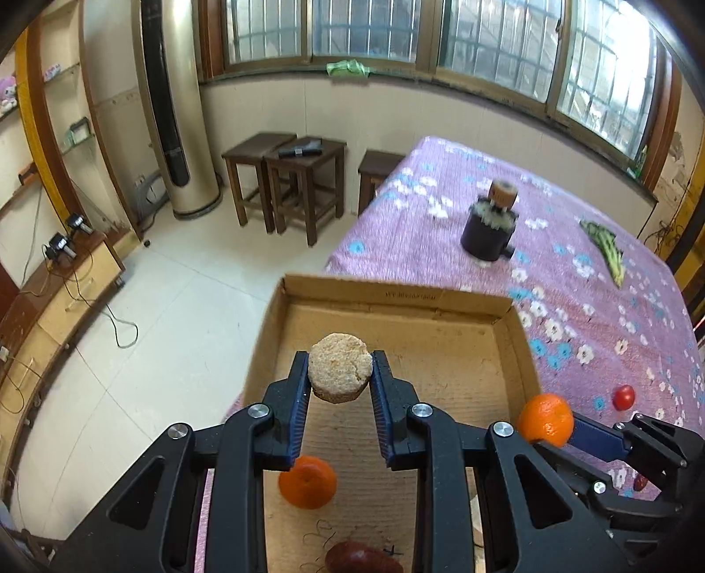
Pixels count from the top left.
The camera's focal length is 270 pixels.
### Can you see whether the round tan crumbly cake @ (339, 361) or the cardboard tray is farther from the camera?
the cardboard tray

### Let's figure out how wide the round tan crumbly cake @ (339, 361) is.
approximately 0.025 metres

